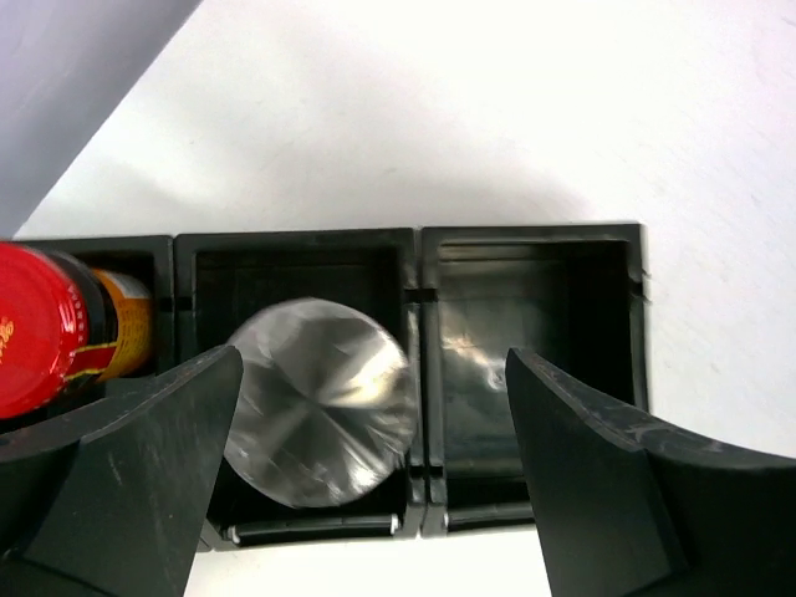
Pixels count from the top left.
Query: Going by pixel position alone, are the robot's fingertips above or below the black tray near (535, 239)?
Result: Below
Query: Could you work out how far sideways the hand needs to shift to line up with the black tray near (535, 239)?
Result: Right: 7.9 centimeters
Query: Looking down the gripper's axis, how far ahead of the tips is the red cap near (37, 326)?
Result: About 2.3 centimeters
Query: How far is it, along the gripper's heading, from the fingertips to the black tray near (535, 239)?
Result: About 10.2 centimeters
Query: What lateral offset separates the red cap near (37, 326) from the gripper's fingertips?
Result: Left: 12.3 centimeters
